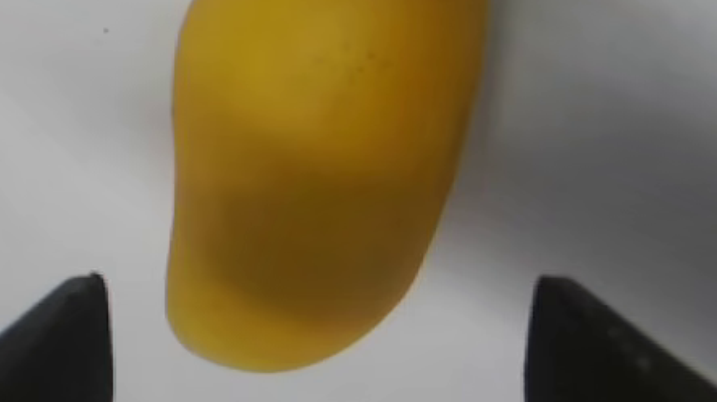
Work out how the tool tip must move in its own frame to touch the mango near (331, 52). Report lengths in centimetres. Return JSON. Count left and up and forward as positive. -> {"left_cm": -0.3, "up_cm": 3.6, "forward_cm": 4.2}
